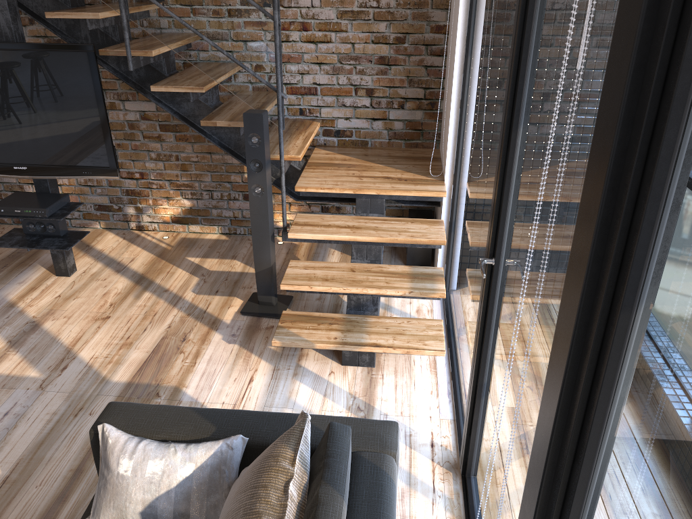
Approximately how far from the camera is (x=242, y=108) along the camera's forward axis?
367cm

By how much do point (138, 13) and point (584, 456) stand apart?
3027mm

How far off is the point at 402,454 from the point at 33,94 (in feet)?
9.11

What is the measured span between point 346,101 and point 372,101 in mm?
178

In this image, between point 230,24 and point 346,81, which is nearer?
point 230,24

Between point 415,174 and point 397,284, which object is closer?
point 397,284

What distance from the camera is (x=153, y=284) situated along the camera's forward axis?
3971 mm

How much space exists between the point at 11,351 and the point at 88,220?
1.71 m

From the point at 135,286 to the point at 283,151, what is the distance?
144 centimetres

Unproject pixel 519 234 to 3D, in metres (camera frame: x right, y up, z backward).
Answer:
(0.50, 0.10, -1.73)

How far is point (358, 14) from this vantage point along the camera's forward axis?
389 cm

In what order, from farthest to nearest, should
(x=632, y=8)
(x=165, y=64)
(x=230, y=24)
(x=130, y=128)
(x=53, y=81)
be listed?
(x=130, y=128) > (x=165, y=64) > (x=53, y=81) > (x=230, y=24) > (x=632, y=8)

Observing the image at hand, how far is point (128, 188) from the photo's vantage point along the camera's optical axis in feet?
15.1

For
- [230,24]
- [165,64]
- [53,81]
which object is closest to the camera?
[230,24]

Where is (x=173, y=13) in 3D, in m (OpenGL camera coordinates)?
(-0.88, 1.30, -3.05)

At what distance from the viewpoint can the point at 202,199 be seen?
4.59 m

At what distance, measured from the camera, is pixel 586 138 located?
1.14m

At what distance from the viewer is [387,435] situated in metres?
1.89

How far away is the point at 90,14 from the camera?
3.18 metres

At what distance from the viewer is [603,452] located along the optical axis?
3.18ft

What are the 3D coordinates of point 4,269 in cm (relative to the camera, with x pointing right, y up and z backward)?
(-237, 0, -416)

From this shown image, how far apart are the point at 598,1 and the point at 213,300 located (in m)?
3.07

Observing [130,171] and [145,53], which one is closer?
[145,53]
